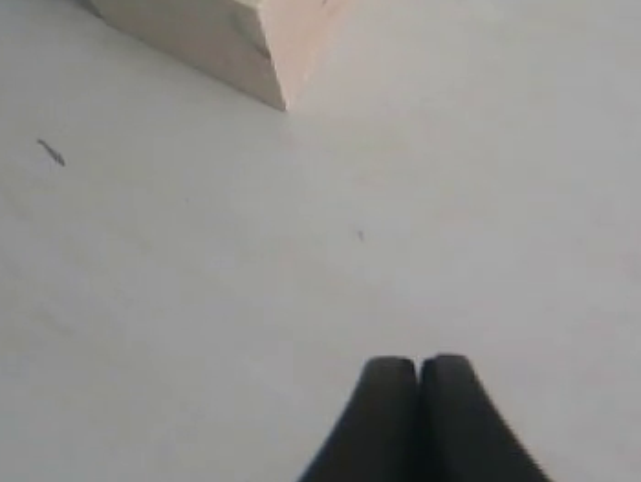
Question: I'm wondering how far the point at (330, 233) is from the point at (515, 393).
Options: 174 mm | 84 mm | 20 mm | 41 mm
Answer: 84 mm

Question: What's the camera depth reading for the point at (156, 323)?
Options: 1043 mm | 321 mm | 579 mm
Answer: 321 mm

Question: Please tell me the depth of the point at (519, 120) as seen from the camera.
Options: 1516 mm | 328 mm | 705 mm
Answer: 328 mm

Question: Find the depth of the point at (420, 24).
Options: 232 mm | 340 mm
Answer: 340 mm

